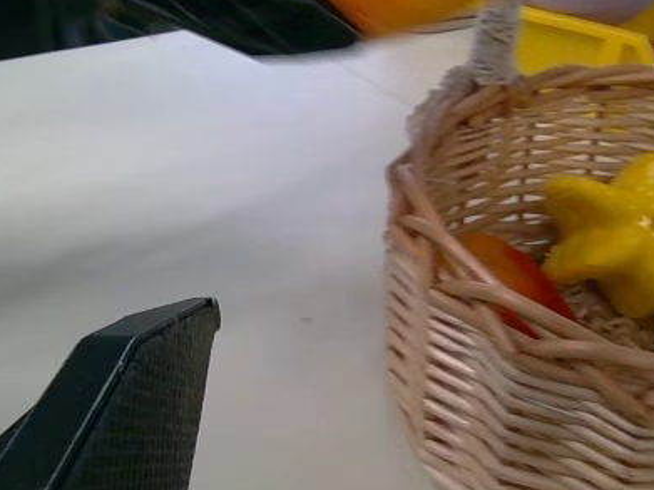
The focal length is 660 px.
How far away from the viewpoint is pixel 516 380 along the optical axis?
0.178m

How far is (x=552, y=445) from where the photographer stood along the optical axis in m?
0.182

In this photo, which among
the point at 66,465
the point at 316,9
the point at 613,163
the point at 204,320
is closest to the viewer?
the point at 66,465

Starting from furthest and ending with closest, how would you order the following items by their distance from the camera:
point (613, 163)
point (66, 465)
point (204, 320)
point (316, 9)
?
1. point (613, 163)
2. point (316, 9)
3. point (204, 320)
4. point (66, 465)

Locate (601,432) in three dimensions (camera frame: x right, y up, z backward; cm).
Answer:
(7.4, -5.0, -16.9)

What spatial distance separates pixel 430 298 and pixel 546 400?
4.5 cm

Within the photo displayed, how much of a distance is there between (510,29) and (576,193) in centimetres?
7.0

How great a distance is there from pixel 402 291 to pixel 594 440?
0.259 ft

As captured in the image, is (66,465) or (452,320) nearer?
(66,465)

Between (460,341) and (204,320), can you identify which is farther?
(460,341)

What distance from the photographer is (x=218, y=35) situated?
0.194m

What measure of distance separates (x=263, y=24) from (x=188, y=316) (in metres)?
0.114

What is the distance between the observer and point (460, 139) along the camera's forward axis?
0.272 meters

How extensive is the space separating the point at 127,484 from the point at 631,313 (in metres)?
0.254

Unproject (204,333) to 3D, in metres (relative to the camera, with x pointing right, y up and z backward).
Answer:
(-0.018, -0.013, -0.099)

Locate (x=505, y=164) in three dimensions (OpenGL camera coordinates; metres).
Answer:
(0.082, 0.036, -0.297)

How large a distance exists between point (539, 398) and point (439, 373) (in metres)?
0.041

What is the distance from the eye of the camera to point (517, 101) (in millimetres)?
284

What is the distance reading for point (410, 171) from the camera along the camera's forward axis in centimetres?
22.3

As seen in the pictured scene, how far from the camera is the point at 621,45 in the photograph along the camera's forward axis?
0.424 metres

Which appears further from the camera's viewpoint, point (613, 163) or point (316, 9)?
point (613, 163)

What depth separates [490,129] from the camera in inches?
11.18

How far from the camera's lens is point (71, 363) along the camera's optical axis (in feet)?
0.244
